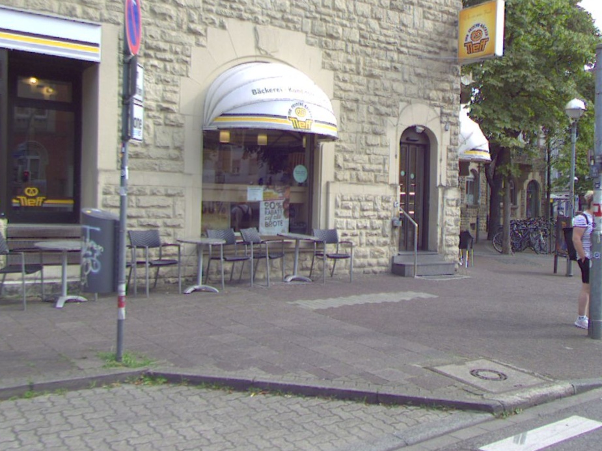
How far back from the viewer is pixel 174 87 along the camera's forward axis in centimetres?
972

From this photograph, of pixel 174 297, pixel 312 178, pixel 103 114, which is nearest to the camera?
pixel 174 297

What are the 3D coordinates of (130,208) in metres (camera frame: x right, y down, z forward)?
(-2.45, -0.24, 9.36)

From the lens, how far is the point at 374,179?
11.9 meters

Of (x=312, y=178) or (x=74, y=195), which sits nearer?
(x=74, y=195)

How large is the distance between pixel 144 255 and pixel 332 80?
4.51m

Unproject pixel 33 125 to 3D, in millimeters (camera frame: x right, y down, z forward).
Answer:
(-5631, -2033, 13717)

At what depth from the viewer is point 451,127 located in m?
12.9

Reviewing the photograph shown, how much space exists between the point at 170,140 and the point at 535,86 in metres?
11.6

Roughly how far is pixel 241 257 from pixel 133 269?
1.58 metres

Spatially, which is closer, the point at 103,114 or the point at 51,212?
the point at 103,114

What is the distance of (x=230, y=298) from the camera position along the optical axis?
858cm

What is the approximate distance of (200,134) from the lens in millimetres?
11547

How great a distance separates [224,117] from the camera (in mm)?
9546

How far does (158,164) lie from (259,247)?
6.80ft

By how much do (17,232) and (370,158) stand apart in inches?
240

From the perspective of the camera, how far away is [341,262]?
1149 centimetres

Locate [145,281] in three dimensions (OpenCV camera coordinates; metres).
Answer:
(-2.27, 0.78, 9.50)

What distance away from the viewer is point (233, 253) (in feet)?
33.7

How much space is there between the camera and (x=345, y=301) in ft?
28.5

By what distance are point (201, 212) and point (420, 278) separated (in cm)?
403

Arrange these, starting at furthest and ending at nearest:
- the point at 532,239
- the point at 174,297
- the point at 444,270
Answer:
the point at 532,239 → the point at 444,270 → the point at 174,297

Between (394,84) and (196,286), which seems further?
(394,84)
